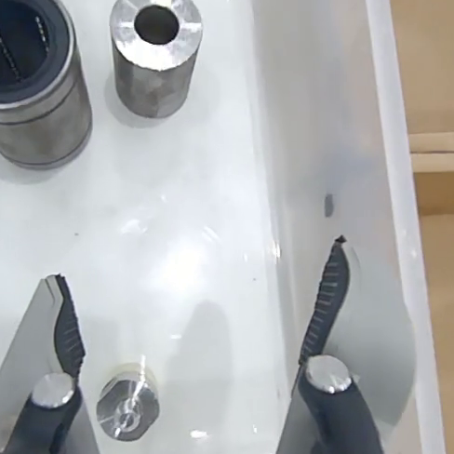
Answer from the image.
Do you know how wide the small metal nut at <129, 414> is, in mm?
I'd say 30 mm.
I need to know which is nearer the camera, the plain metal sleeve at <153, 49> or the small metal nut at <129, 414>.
The plain metal sleeve is the nearer one.
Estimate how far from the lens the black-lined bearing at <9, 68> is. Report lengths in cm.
18.5 cm.
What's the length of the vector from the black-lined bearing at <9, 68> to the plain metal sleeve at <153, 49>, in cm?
Just about 6.2 cm.
